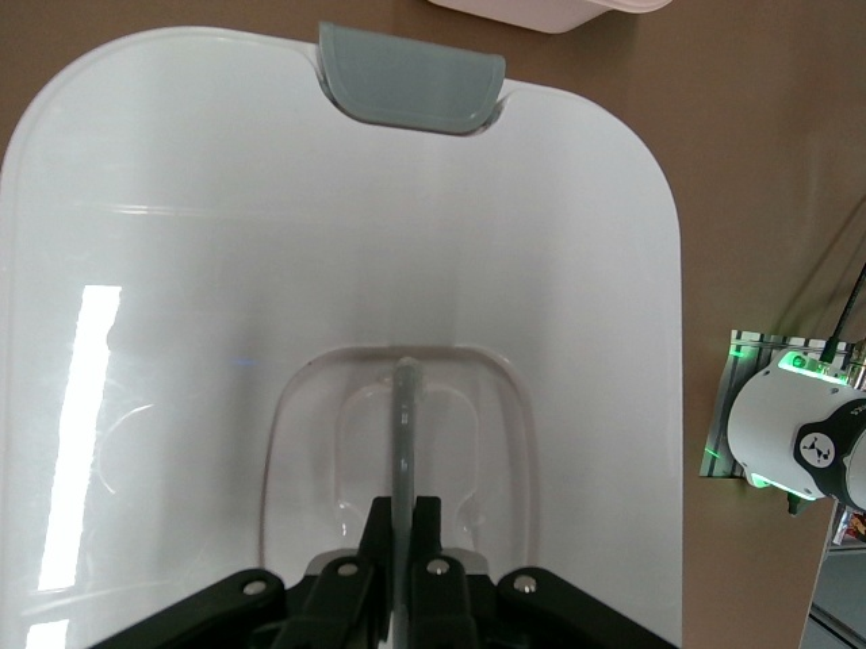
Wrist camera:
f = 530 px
[request] The grey clip — real length? In centimetres, please.
[reply] 6.3
[request] Find the depth of the grey clip. In centimetres, please.
[reply] 18.7
[request] I'm about to grab the grey clip. How wide is it? In centimetres, please.
[reply] 3.0
